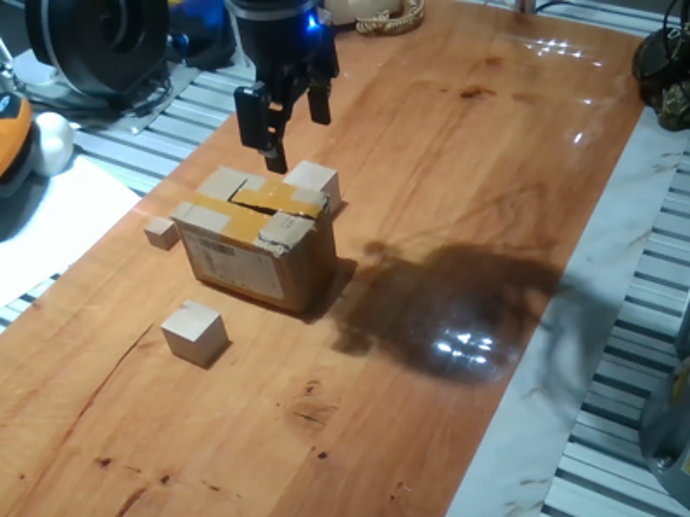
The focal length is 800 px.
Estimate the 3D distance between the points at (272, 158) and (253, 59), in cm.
9.7
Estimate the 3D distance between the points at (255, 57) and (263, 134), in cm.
6.8
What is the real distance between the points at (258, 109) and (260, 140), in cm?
3.3
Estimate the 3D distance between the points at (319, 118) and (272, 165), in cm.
10.0
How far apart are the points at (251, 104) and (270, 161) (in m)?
0.075
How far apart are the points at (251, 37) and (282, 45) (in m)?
0.029
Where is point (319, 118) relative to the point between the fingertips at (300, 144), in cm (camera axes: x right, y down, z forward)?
1.8, -3.3, 2.2
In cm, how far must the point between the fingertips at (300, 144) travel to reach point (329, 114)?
4.7
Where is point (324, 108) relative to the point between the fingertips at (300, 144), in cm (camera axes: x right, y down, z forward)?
2.5, -4.0, 0.7
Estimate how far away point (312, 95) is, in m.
0.841
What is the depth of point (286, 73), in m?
0.751
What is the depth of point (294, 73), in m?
0.764
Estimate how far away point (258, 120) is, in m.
0.734
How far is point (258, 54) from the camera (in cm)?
72.3
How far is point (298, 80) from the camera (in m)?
0.758
